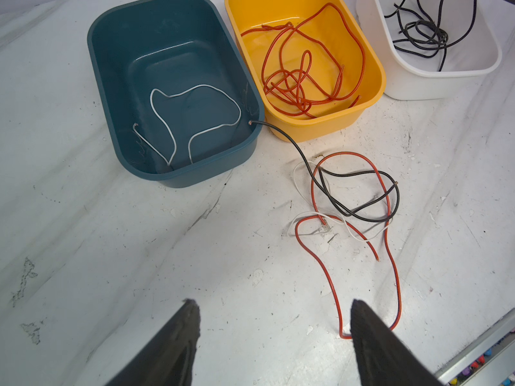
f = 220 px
Suppose the white tub near [415, 81] and a cup placed at the exact middle of the image trade positions. Which way does the cup travel, left or right?
right
Where would you grab the teal plastic tub near [162, 44], its right or left side, to pull it out toward the nearest side edge of the image?
left
